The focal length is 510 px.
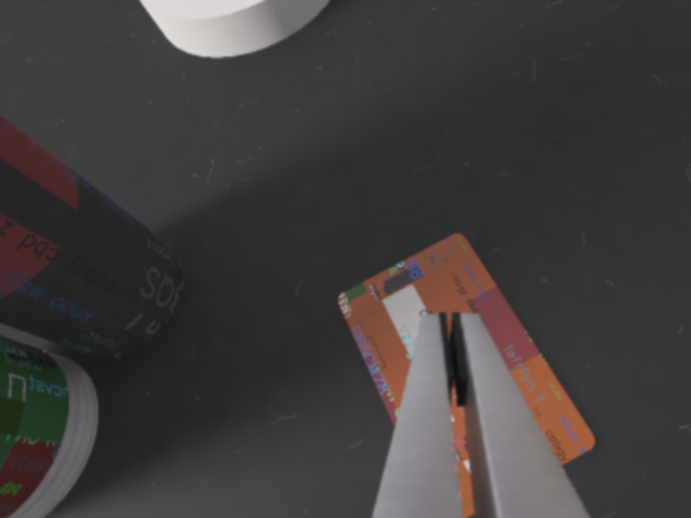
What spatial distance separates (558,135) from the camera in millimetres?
200

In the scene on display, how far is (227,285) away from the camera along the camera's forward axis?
0.703 ft

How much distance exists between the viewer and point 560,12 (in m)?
0.23

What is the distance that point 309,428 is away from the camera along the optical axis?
18.0 cm

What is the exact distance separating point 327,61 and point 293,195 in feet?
0.25

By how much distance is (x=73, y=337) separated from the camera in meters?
0.19

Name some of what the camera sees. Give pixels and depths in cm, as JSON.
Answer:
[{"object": "card", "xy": [462, 288], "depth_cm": 18.4}, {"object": "can", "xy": [7, 219], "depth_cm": 14.5}]

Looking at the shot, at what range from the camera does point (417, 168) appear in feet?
0.70

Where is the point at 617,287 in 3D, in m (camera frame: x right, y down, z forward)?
(0.094, 0.010, 0.169)

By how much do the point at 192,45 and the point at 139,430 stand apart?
0.629 feet

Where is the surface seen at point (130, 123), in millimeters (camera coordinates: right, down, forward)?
(-108, -70, 273)

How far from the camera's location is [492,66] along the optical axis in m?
0.22

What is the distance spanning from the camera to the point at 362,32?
256 millimetres
